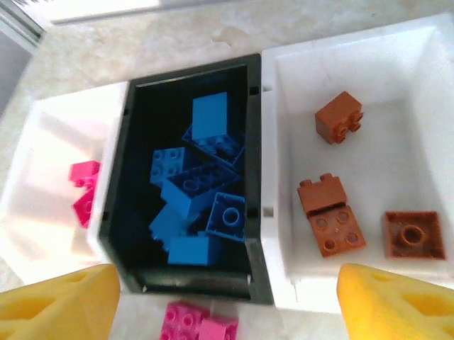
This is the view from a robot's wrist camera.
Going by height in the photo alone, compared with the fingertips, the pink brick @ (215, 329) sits lower.
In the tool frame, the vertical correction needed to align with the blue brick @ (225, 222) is 5 centimetres down.
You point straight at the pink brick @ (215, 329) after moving 1 centimetre left and 12 centimetres down.
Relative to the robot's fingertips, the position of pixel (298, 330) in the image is lower.
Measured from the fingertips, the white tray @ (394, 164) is 19 centimetres away.
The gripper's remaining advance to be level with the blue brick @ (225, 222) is 11 centimetres.
